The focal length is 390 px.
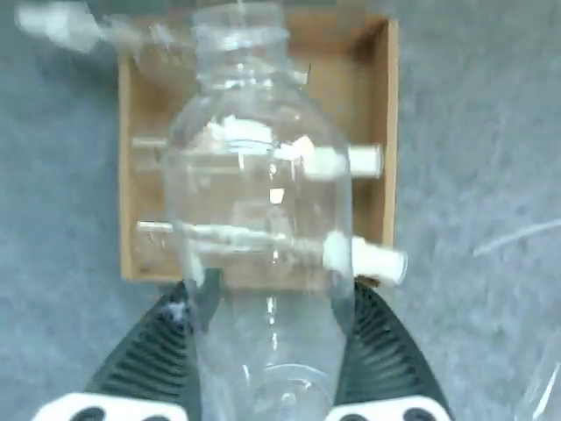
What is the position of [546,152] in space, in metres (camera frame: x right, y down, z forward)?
(0.165, -0.038, 0.257)

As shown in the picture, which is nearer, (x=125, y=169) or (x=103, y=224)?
(x=125, y=169)

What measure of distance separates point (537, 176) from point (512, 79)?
6.5 cm

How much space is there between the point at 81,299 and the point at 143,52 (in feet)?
0.556

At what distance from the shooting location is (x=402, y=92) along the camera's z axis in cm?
26.1

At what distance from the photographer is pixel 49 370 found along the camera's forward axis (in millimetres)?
277

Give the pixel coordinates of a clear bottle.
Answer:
[262, 203]

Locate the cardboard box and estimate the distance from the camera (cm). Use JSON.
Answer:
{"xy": [387, 132], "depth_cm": 23.0}

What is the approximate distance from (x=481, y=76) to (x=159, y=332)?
0.824ft

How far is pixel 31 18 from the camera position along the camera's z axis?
274 mm

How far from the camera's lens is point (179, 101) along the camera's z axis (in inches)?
10.43

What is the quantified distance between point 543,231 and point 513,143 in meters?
0.061

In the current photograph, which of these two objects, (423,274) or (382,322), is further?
(423,274)

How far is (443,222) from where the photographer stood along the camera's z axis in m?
0.260

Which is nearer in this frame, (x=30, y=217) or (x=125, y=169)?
(x=125, y=169)

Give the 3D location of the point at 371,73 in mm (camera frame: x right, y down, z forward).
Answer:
(52, -89, 254)

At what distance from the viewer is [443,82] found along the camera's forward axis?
0.852ft

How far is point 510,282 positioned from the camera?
0.258 m

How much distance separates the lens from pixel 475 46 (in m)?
0.259
